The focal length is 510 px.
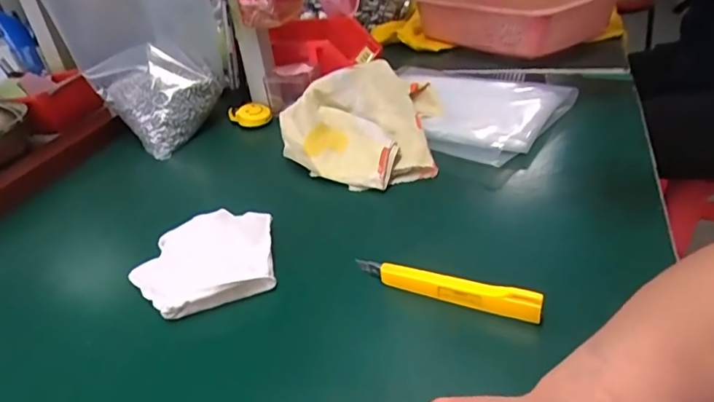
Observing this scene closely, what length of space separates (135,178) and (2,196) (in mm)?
140

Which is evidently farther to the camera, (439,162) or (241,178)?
(241,178)

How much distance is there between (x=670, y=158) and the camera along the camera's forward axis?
98.0 cm

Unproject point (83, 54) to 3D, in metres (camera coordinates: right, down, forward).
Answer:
(-0.331, -0.177, 0.618)

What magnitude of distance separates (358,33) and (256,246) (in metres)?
0.445

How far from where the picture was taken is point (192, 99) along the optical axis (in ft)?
2.063

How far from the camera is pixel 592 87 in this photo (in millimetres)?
622

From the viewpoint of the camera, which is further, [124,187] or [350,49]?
[350,49]

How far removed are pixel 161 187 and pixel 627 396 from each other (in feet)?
1.851

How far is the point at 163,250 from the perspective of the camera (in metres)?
0.419

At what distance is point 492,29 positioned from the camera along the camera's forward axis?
0.756 meters

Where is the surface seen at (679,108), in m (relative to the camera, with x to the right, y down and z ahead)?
(0.586, -0.168, 0.927)

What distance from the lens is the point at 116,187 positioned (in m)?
0.627

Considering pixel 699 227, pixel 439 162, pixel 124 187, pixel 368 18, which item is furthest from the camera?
pixel 699 227

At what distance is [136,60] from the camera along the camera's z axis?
0.624m

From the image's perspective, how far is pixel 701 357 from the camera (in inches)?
8.86

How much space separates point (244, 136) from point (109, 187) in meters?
0.175

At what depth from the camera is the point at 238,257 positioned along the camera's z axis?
0.402m

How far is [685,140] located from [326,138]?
794 mm

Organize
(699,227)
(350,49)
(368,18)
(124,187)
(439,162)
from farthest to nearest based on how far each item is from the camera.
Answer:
(699,227)
(368,18)
(350,49)
(124,187)
(439,162)

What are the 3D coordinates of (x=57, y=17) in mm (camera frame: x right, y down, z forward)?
(-349, -214, 594)

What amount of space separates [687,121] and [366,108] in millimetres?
714

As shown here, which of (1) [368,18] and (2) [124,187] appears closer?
(2) [124,187]
